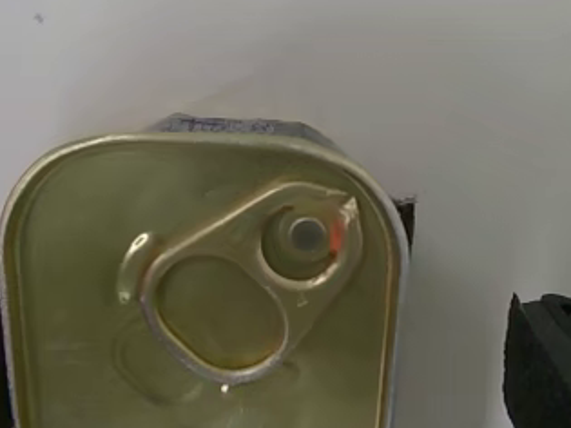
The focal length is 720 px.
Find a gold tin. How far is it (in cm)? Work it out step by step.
Pixel: (200, 272)
Edge pixels: (15, 412), (388, 412)
Apparent size = 388 - 15 = 373 px
True size ~ 5.6 cm
Depth = focal length * true size / apparent size = 720 * 5.6 / 373 = 10.8 cm
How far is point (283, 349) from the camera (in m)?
0.104
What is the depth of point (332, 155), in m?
0.095
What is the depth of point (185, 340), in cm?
10.4
